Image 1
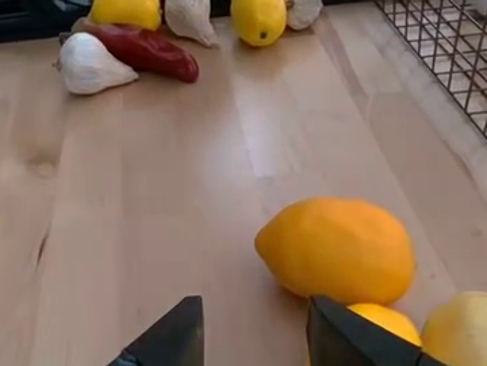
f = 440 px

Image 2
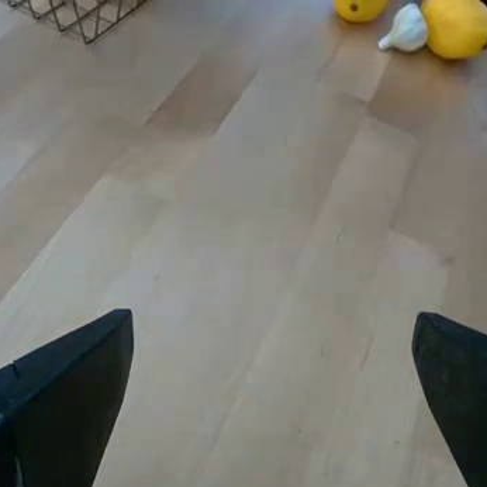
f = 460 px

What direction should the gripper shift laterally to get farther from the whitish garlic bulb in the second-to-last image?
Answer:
right
